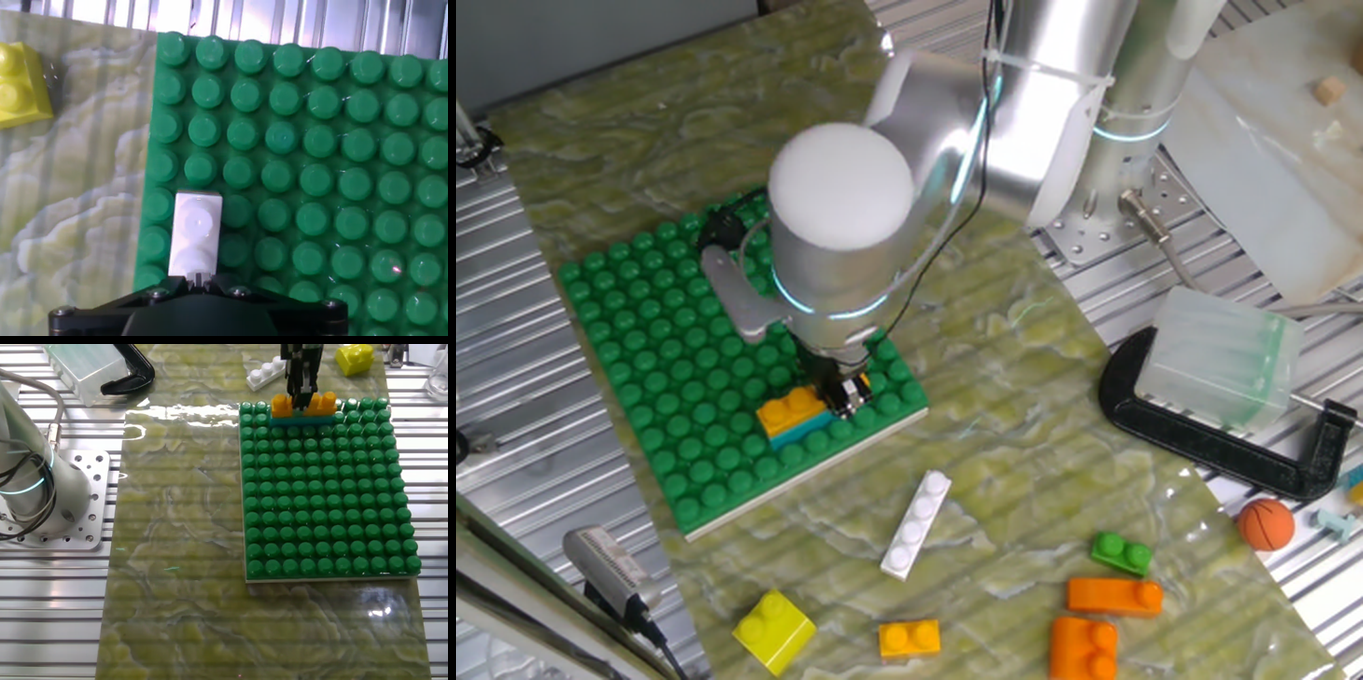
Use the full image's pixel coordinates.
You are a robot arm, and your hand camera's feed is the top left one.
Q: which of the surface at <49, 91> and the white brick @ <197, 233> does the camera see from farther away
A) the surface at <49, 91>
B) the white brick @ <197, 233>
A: A)
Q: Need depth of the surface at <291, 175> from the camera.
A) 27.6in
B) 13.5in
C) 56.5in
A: B)
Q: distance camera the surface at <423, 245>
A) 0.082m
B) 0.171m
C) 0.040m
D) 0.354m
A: D)
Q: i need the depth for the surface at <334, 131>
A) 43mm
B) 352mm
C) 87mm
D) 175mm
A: B)
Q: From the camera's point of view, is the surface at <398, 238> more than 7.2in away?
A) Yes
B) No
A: A)
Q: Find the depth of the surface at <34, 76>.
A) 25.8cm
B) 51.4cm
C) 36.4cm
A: C)
